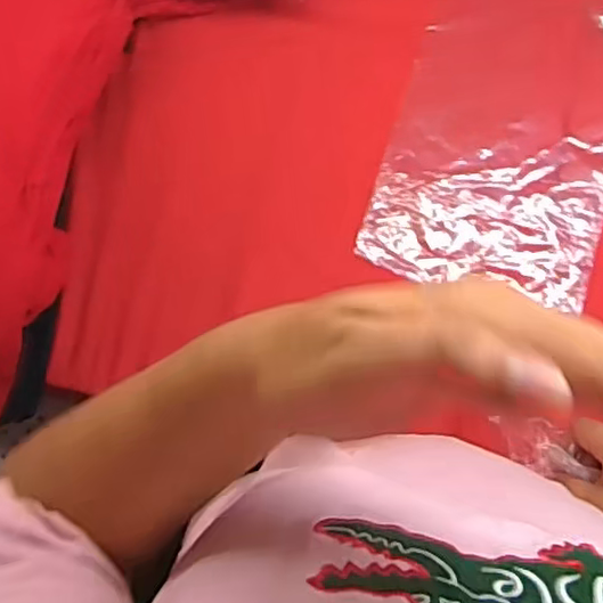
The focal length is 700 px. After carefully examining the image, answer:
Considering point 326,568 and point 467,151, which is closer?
point 326,568

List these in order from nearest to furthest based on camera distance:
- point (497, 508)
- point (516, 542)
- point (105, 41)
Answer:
point (516, 542)
point (497, 508)
point (105, 41)

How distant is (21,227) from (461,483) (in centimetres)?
43.7

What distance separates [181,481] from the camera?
13.39 inches

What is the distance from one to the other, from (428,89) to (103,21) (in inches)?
13.20

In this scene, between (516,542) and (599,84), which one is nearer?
(516,542)

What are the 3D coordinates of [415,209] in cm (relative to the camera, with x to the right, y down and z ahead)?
(11.6, -9.5, 70.9)

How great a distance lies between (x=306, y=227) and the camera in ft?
2.291

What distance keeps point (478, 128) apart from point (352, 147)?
13.3 cm

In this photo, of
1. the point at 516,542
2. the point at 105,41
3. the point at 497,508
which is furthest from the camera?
the point at 105,41

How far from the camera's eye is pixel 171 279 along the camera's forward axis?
0.692 m

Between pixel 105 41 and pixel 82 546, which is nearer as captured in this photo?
pixel 82 546

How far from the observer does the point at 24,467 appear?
1.158ft

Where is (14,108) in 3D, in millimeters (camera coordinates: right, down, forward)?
(-259, -175, 619)

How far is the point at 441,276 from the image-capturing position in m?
0.707

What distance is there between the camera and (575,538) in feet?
1.139

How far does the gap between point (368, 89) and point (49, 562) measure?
0.557m

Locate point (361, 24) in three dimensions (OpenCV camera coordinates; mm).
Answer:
(65, -299, 734)

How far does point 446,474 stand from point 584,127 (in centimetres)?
45.0

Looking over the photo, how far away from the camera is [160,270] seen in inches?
27.36

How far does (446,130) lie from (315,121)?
0.137m

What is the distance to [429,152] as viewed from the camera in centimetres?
71.6

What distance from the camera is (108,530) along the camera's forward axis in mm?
349
